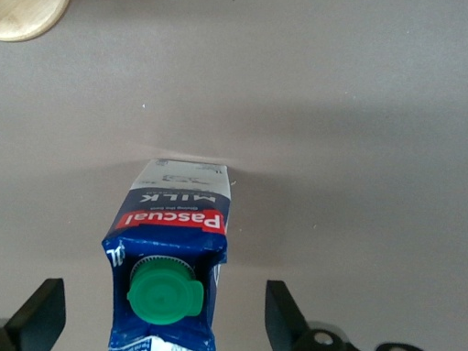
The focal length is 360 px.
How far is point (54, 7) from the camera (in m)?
0.315
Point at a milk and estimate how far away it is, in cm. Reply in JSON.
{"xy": [165, 283], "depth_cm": 16.4}
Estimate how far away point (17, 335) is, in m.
0.114
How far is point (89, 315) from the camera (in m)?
0.399
